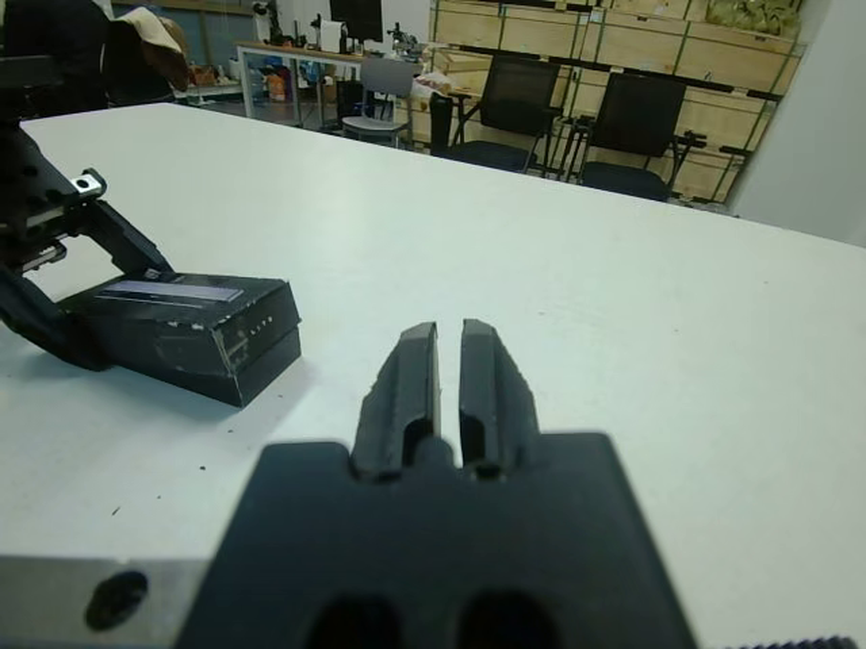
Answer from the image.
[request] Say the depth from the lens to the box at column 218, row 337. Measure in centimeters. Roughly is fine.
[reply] The box at column 218, row 337 sits about 18cm away.
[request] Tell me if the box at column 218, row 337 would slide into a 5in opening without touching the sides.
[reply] Yes.
